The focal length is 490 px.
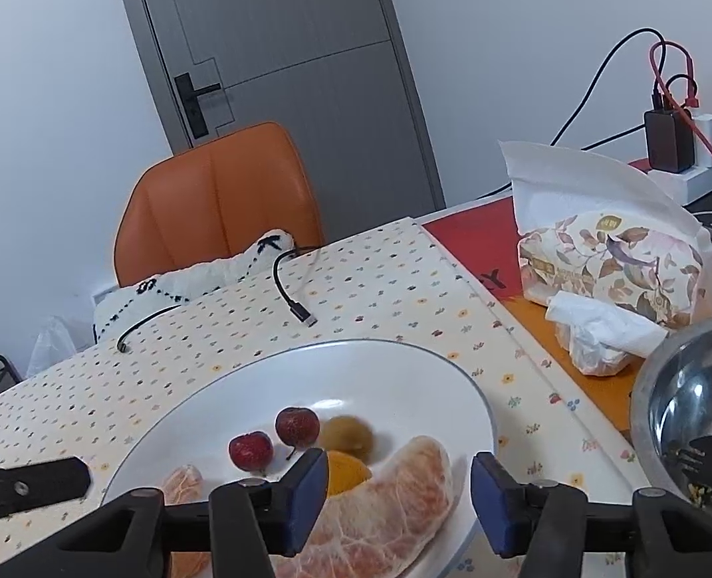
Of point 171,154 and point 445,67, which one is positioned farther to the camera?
point 171,154

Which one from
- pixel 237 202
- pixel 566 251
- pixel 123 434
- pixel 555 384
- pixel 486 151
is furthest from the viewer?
pixel 486 151

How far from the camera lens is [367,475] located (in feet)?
0.680

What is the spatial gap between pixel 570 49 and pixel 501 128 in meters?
0.416

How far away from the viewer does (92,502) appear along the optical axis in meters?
0.292

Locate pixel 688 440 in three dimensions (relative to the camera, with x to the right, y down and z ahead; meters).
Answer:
(0.148, 0.065, 0.178)

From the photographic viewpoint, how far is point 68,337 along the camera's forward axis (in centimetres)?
152.6

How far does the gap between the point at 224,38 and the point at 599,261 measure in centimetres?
163.8

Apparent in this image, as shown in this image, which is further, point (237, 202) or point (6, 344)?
point (6, 344)

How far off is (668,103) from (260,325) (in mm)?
470

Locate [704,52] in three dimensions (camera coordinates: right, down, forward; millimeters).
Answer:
(492, -366, 533)

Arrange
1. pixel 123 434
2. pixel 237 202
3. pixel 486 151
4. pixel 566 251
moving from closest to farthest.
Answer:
pixel 566 251, pixel 123 434, pixel 237 202, pixel 486 151

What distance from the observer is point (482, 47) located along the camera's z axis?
116.9 centimetres

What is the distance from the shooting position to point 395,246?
52.8cm

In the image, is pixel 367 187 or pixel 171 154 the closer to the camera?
pixel 171 154

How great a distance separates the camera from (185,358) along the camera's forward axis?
44.6 cm

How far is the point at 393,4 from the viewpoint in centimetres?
160.0

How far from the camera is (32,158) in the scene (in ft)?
4.917

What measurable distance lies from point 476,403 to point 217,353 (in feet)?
0.921

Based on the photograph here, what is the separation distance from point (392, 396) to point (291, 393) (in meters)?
0.067

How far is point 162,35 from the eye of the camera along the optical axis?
147.2 centimetres

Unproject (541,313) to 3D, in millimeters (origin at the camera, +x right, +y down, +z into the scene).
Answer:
(132, 16, 337)

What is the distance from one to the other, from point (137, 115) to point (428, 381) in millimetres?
1679
